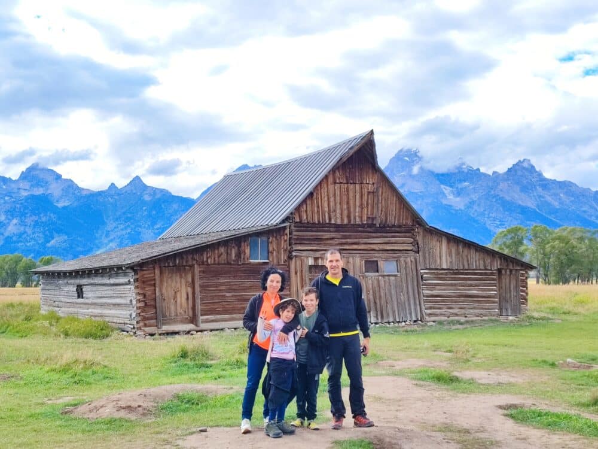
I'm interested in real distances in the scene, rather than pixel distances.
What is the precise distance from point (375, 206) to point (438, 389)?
53.7 feet

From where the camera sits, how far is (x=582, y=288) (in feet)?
146

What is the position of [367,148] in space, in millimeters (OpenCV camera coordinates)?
(2735, -3045, 26953)

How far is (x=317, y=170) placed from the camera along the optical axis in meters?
27.8

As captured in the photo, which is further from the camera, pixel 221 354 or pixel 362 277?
pixel 362 277

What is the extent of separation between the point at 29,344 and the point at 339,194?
12.8 m

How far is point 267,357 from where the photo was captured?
25.5 feet

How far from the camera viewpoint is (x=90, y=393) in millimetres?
11234

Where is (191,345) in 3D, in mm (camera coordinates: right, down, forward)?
(-2485, 2790, 15625)

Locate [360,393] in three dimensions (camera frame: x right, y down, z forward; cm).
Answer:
(73, 200, 801)

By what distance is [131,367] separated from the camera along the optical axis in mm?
14352

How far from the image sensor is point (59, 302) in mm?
29172

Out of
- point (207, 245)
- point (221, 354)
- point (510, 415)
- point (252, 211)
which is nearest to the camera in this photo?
point (510, 415)

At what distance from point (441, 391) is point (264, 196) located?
18711 mm

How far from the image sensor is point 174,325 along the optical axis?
2277 cm

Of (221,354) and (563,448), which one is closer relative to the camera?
(563,448)

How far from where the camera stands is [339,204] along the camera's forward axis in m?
26.5

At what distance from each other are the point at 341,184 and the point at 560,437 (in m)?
19.1

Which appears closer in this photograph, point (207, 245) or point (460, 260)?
point (207, 245)

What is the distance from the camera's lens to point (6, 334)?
22.8 meters

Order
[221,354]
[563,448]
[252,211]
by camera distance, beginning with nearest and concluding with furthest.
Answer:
[563,448], [221,354], [252,211]

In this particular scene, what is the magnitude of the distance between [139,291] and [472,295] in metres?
14.3

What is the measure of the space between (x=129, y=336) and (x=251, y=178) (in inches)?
540
